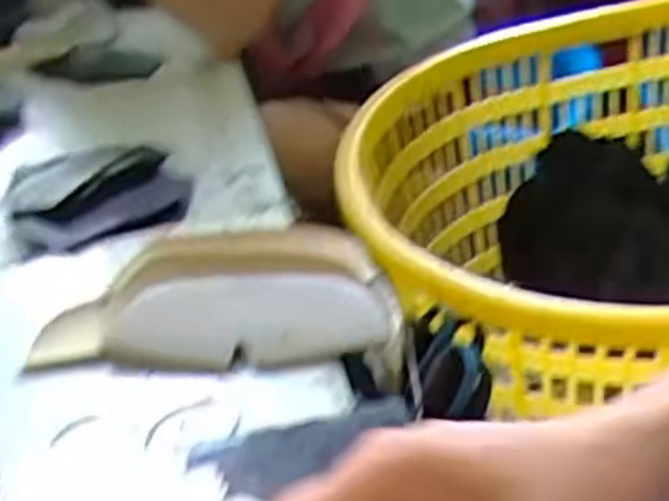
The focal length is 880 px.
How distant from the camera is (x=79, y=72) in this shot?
952 millimetres

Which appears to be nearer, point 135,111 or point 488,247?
point 135,111

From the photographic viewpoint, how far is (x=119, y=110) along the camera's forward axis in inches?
32.51

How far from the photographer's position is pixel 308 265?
548mm

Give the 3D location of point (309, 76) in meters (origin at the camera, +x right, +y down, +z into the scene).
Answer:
(-0.029, -0.201, 1.024)

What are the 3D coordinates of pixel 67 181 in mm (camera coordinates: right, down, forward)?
(-205, -53, 690)

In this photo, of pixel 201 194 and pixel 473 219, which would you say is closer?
pixel 201 194

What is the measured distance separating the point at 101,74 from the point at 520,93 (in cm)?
44.2

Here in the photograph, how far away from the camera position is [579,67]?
0.898 metres

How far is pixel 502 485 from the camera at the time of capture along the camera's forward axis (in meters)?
0.253

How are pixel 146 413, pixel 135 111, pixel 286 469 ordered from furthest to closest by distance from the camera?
pixel 135 111 → pixel 146 413 → pixel 286 469

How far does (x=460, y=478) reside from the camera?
0.255 meters

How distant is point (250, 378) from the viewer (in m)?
0.506

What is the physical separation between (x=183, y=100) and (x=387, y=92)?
18.6 cm

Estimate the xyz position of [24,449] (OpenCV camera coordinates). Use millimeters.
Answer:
(-160, 103, 464)

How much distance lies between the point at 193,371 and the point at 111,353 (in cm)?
4.9

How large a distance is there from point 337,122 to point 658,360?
556 millimetres

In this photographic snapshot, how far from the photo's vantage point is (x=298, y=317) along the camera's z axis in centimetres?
51.9

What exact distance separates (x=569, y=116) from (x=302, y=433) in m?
0.602

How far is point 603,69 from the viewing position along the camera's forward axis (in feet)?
2.958

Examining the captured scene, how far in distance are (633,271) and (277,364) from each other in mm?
460

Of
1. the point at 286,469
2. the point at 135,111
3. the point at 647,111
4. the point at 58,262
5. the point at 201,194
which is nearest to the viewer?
the point at 286,469

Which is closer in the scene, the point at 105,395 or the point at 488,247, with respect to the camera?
the point at 105,395
